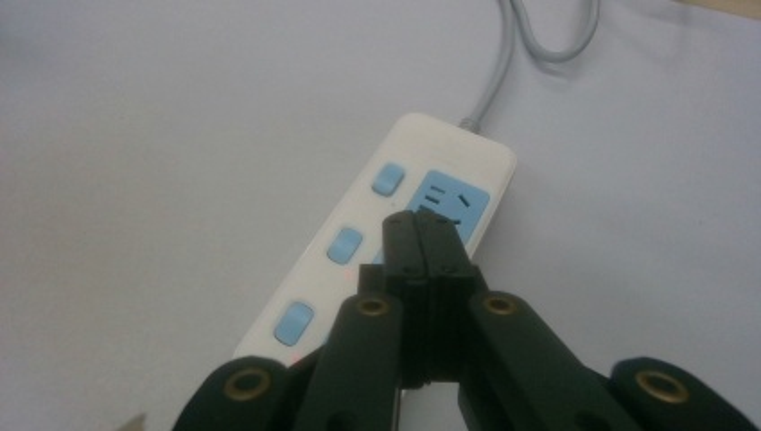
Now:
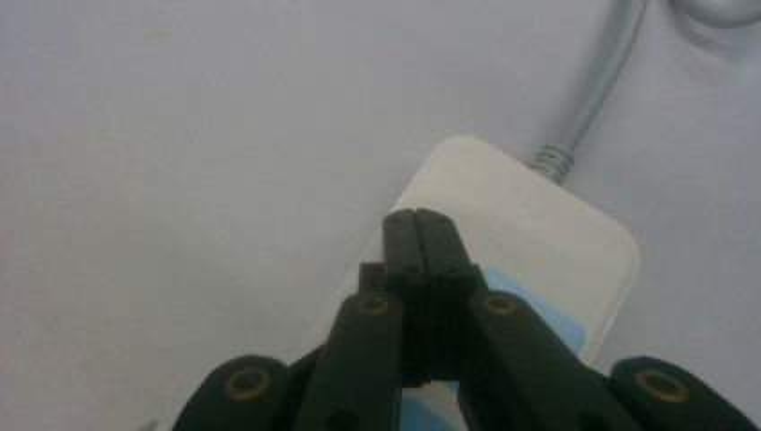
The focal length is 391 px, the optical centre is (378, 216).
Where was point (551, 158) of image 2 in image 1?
[469, 126]
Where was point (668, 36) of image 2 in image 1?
[533, 71]
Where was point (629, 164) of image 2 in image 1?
[520, 134]
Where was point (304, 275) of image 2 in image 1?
[331, 208]
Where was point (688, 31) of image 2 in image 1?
[544, 67]
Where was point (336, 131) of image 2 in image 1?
[345, 133]
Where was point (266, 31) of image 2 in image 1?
[300, 87]
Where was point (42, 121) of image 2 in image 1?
[168, 142]
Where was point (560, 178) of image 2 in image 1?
[474, 133]
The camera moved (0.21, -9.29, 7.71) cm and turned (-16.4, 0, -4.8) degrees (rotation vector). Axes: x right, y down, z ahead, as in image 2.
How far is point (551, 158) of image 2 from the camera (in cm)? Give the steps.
In image 1: (469, 126)
Lens distortion: small
With the camera's turn undone = (469, 126) rotated by (16.4, 0, 4.8) degrees = (493, 6)
Disparity in y = 6 − 158 = -152 px
Pixels from centre = 6 − 216 = -210 px
Depth = (focal length × move down − pixels from centre × move ahead) / disparity = (391 × (-9.29) − (-210) × 7.71) / (-152) = (-3632.39 − (-1619.1)) / (-152) = -2013.29 / (-152) = 13.2 cm
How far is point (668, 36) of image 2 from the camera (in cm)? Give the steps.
In image 1: (533, 71)
Lens distortion: small
With the camera's turn undone = (533, 71) rotated by (16.4, 0, 4.8) degrees = (577, -59)
Disparity in y = -59 − 36 = -95 px
Pixels from centre = -59 − 216 = -275 px
Depth = (focal length × move down − pixels from centre × move ahead) / disparity = (391 × (-9.29) − (-275) × 7.71) / (-95) = (-3632.39 − (-2120.25)) / (-95) = -1512.14 / (-95) = 15.9 cm
